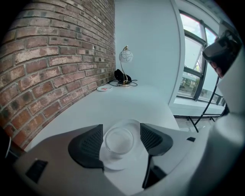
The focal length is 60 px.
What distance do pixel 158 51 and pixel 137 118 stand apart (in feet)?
3.405

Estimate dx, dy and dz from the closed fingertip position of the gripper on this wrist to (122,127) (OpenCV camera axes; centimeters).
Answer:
(-0.7, 5.9, 8.3)

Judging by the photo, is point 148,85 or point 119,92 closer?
point 119,92

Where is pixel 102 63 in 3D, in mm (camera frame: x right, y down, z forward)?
(-221, -372, 570)

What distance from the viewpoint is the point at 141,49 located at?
721 millimetres

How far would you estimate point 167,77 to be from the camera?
805 mm

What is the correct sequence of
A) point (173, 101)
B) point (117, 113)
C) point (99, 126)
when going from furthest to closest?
1. point (173, 101)
2. point (117, 113)
3. point (99, 126)

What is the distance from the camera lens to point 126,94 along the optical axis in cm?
44.8

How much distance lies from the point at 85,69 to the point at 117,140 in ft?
1.639

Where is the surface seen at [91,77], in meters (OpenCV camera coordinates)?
(-0.273, -0.167, 0.461)

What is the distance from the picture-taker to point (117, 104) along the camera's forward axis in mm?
336

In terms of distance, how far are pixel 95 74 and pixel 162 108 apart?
0.606 m

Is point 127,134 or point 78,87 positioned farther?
point 78,87

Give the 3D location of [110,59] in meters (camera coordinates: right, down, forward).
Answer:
(-0.169, -0.521, 0.706)

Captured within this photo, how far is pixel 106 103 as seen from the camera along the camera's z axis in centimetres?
33.9

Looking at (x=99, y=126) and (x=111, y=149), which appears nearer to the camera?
(x=99, y=126)

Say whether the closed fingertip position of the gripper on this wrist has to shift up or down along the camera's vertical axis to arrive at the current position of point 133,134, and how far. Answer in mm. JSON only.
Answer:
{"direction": "down", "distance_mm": 73}

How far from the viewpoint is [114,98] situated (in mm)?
397

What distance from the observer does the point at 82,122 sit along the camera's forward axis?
20.7 centimetres

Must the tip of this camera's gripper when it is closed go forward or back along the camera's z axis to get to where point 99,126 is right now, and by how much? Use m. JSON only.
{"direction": "back", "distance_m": 0.032}

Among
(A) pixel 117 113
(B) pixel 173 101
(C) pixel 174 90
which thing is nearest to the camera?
(A) pixel 117 113

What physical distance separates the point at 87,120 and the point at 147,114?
0.909 ft

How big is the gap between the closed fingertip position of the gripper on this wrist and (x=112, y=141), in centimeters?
9.9

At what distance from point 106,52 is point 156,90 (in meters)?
0.729

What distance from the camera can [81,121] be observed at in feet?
0.706

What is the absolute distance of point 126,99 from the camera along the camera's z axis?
0.391 metres

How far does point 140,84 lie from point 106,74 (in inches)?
17.98
